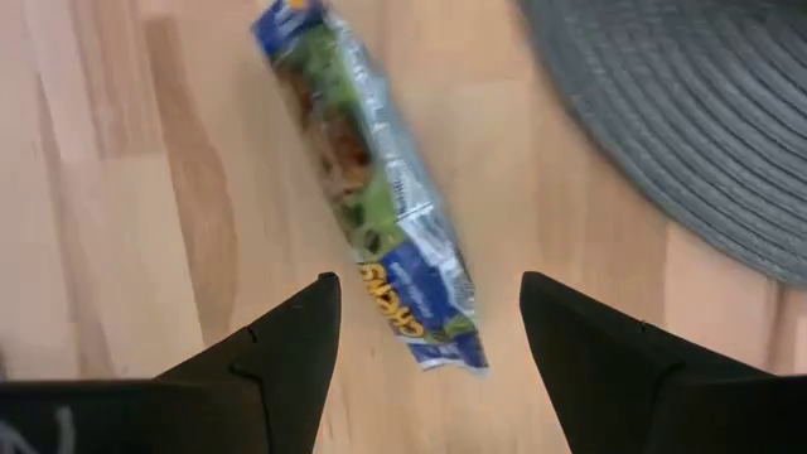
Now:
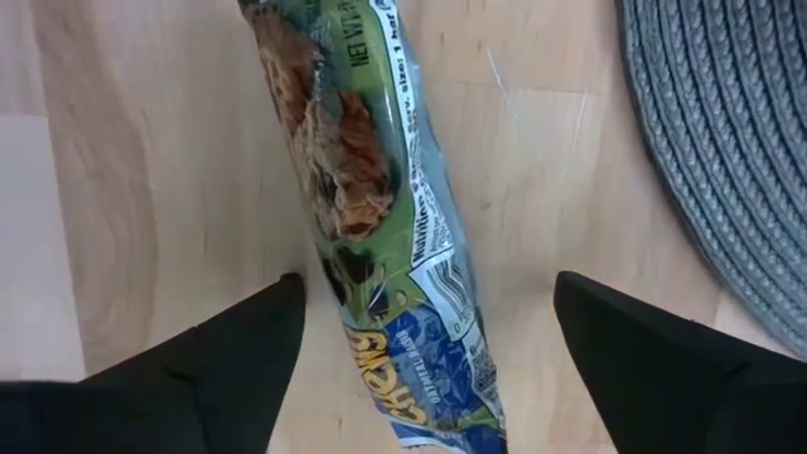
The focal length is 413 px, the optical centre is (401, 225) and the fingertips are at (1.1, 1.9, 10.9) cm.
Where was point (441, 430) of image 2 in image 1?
[439, 342]
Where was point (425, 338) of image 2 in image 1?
[413, 268]
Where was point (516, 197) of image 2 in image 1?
[476, 164]
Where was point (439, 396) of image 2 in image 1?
[430, 312]
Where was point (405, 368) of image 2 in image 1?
[402, 292]
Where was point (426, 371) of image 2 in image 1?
[418, 293]
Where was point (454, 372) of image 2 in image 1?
[439, 290]
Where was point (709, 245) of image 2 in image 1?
[643, 181]
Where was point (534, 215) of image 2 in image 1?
[493, 175]
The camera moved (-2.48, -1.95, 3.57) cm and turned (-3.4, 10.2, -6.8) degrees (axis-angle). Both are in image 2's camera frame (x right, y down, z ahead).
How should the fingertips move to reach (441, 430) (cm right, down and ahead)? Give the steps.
Same point in image 1: (439, 342)
Lens distortion: small
Without the rotation = (439, 342) rotated by (3.4, -10.2, 6.8) degrees = (353, 315)
Disparity in y = 315 − 430 = -115 px
Pixels from centre = 315 − 225 = 90 px
Depth = (focal length × move down − pixels from centre × move ahead) / disparity = (413 × (-1.95) − 90 × 3.57) / (-115) = (-805.35 − 321.3) / (-115) = -1126.65 / (-115) = 9.8 cm
Right of the camera = (x − centre x) × depth / focal length = (441 − 401) × 9.8 / 413 = 0.9 cm
Down from the camera = (y − centre y) × depth / focal length = (430 − 225) × 9.8 / 413 = 4.9 cm
From the fingertips = (right, down, depth) − fingertips = (0.9, 4.9, 9.8) − (1.1, 1.9, 10.9) = (-0.2, 3.0, -1.1) cm
Between the fingers? no
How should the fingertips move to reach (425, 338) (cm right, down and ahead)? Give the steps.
Same point in image 1: (413, 268)
Lens distortion: small
Without the rotation = (413, 268) rotated by (3.4, -10.2, 6.8) degrees = (335, 240)
Disparity in y = 240 − 338 = -98 px
Pixels from centre = 240 − 225 = 15 px
Depth = (focal length × move down − pixels from centre × move ahead) / disparity = (413 × (-1.95) − 15 × 3.57) / (-98) = (-805.35 − 53.55) / (-98) = -858.9 / (-98) = 8.8 cm
Right of the camera = (x − centre x) × depth / focal length = (425 − 401) × 8.8 / 413 = 0.5 cm
Down from the camera = (y − centre y) × depth / focal length = (338 − 225) × 8.8 / 413 = 2.4 cm
From the fingertips = (right, down, depth) − fingertips = (0.5, 2.4, 8.8) − (1.1, 1.9, 10.9) = (-0.6, 0.5, -2.1) cm
Between the fingers? yes
